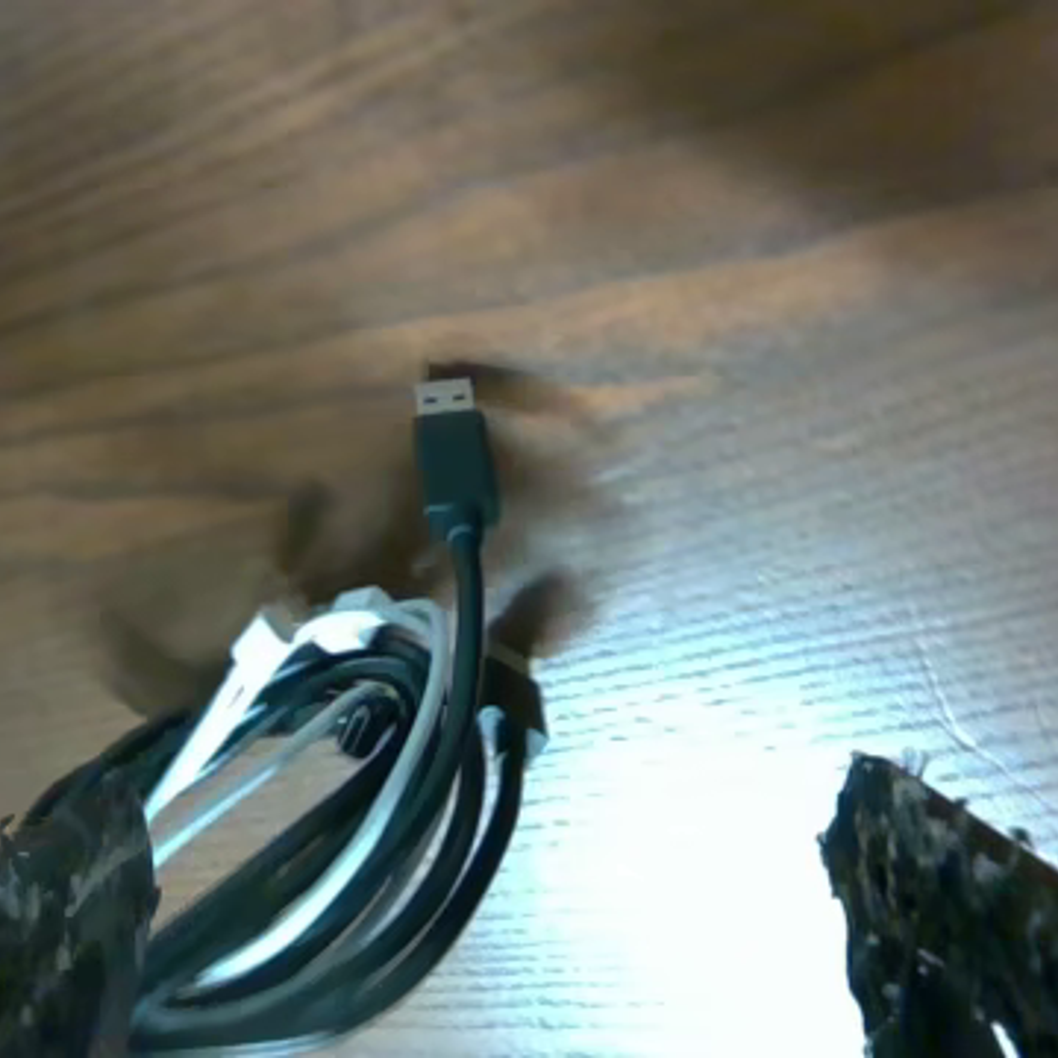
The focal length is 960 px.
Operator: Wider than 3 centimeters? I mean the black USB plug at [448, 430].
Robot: Nope
